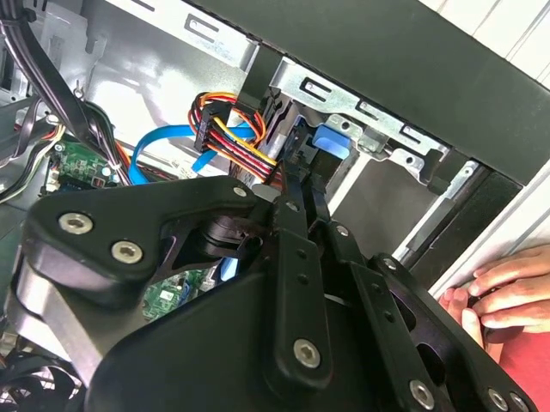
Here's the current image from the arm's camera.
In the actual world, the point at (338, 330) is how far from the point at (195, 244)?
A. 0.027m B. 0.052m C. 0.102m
B.
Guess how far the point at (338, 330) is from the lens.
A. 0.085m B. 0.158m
A.
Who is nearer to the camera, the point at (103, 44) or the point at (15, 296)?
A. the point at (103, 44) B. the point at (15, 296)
B.
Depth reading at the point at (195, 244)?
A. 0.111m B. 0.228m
A.
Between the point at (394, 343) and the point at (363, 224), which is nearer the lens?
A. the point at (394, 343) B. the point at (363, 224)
A.
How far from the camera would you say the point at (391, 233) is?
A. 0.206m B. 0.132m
A.
